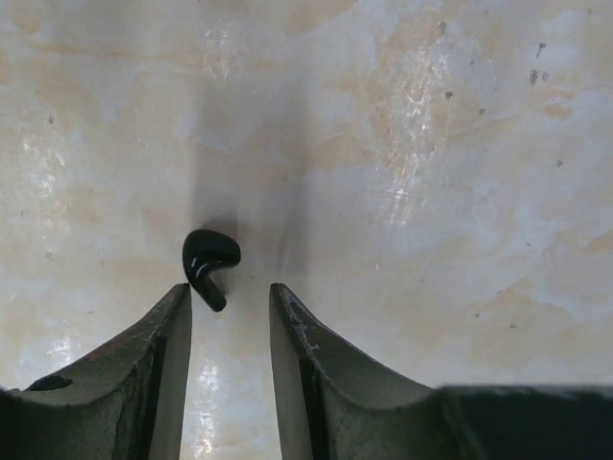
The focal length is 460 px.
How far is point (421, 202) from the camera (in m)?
0.141
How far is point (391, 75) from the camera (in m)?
0.128
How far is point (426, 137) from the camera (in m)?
0.133
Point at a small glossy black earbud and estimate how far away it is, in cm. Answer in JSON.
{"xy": [213, 252], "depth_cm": 14.9}
